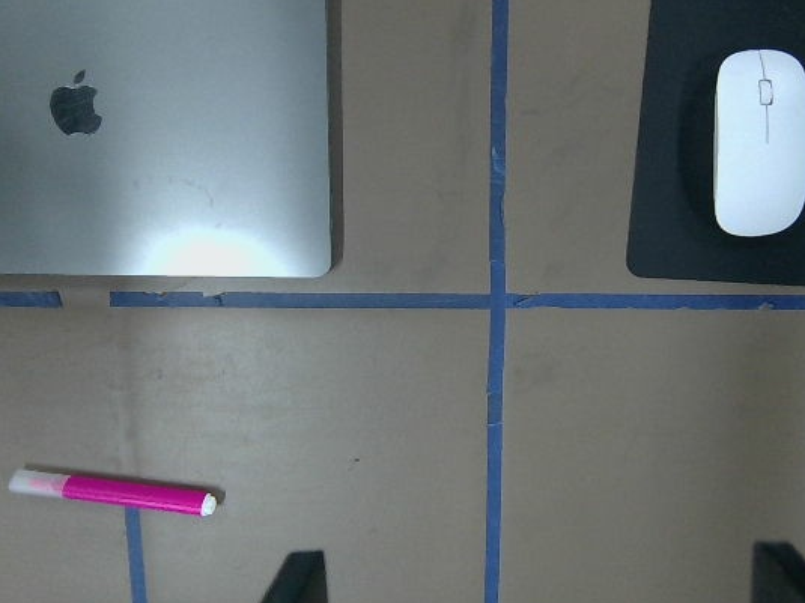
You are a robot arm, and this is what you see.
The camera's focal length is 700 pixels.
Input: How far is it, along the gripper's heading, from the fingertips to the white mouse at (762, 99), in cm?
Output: About 26.9 centimeters along the axis.
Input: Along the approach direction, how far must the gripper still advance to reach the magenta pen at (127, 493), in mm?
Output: The magenta pen at (127, 493): 297 millimeters.
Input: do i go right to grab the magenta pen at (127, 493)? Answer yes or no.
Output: No.
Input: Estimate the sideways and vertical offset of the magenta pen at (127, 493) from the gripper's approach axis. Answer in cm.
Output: Go 25.1 centimeters left and 9.2 centimeters down.
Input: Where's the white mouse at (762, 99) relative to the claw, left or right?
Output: My answer: right.
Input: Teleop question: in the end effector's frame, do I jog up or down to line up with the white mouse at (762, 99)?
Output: Go up.
